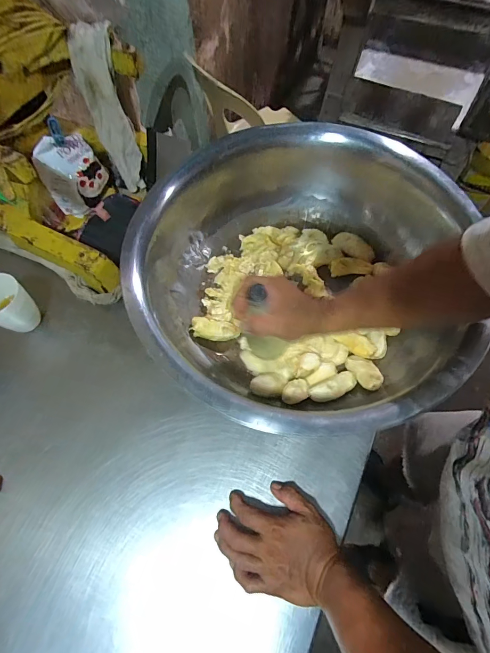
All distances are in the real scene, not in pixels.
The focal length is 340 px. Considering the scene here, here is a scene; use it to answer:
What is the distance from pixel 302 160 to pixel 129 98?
369 millimetres

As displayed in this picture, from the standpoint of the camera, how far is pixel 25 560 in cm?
45.5

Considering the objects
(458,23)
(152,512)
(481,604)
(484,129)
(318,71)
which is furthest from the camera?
(318,71)

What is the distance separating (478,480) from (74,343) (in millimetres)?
603

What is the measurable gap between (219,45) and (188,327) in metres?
1.224

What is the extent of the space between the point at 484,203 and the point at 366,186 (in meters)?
1.287

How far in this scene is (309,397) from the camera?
1.629ft

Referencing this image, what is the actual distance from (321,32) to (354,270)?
209.4cm

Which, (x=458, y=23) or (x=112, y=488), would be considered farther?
(x=458, y=23)

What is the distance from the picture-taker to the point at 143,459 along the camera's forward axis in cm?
51.2

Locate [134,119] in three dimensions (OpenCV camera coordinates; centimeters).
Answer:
(-23.0, -43.1, 70.7)

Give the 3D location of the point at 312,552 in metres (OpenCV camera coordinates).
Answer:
(0.081, 0.271, 0.407)

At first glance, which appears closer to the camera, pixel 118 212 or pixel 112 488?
pixel 112 488

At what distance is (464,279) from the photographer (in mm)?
377

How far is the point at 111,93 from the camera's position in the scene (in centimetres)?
57.9

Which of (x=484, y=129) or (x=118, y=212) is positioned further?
(x=484, y=129)

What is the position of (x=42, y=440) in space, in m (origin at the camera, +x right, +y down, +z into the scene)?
(-0.316, 0.179, 0.531)

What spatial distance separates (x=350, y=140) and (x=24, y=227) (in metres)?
0.589

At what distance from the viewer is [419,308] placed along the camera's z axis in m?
0.405

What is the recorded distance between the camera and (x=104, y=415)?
21.75 inches

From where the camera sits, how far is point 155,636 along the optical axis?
422 mm

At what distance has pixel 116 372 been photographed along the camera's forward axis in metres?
0.587

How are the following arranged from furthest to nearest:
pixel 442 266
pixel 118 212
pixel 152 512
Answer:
pixel 118 212 → pixel 152 512 → pixel 442 266
